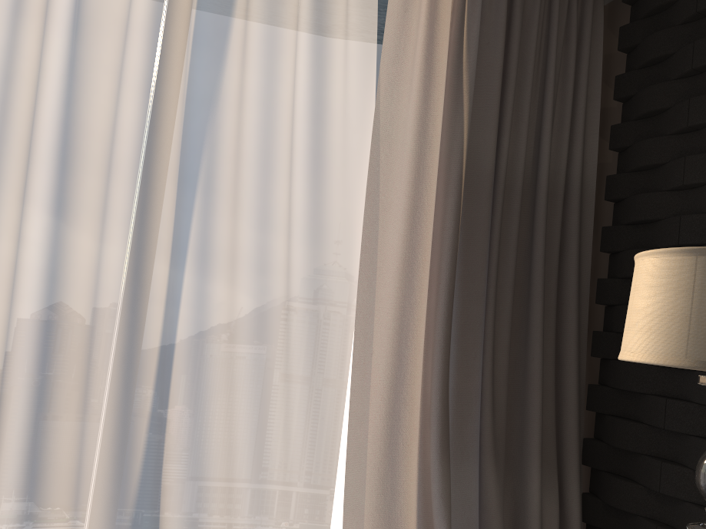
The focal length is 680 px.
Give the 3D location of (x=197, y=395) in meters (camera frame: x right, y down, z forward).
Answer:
(-0.43, 0.37, 1.95)

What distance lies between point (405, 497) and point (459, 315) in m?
0.62

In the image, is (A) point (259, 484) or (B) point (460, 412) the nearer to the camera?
(A) point (259, 484)

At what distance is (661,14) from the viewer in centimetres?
240

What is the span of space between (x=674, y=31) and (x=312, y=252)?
1492 mm

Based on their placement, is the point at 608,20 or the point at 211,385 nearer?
the point at 211,385

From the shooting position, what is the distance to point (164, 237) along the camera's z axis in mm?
1867

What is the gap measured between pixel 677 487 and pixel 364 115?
154cm

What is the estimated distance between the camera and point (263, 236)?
204 centimetres

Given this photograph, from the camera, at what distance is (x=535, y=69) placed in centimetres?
256

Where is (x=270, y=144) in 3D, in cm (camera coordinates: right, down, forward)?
(-24, -36, 205)

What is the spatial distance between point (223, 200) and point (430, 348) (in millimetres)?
825

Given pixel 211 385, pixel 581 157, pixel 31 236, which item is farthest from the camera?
pixel 581 157

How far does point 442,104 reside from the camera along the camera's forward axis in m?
2.27

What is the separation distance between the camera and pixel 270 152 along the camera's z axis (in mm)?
2047

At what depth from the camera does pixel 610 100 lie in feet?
8.84

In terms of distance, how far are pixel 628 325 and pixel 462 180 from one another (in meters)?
1.01

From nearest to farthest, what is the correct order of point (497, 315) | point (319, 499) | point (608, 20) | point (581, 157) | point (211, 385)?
point (211, 385)
point (319, 499)
point (497, 315)
point (581, 157)
point (608, 20)

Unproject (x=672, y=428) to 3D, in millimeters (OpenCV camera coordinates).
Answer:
(1003, 516, 2032)

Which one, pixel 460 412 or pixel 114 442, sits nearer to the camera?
pixel 114 442

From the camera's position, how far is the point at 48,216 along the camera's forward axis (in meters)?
1.83

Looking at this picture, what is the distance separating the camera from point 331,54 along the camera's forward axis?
2133mm

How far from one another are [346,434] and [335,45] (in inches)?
48.3
